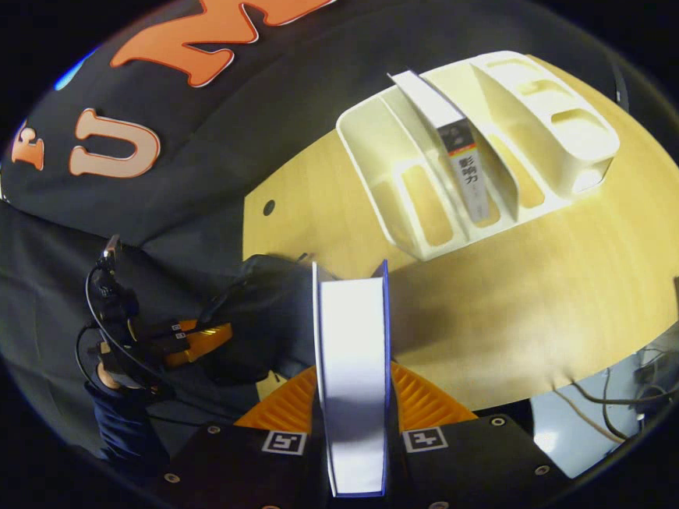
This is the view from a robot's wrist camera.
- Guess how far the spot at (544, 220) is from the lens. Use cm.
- Approx. 27.7 centimetres
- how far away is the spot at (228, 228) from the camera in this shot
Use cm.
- Approx. 85.2 centimetres
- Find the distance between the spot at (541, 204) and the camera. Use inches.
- Approx. 11.1 inches
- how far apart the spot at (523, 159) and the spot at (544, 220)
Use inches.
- Approx. 5.0 inches
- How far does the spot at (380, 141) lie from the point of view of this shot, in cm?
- Approx. 39.0 centimetres
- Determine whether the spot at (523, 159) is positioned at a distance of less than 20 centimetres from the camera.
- No
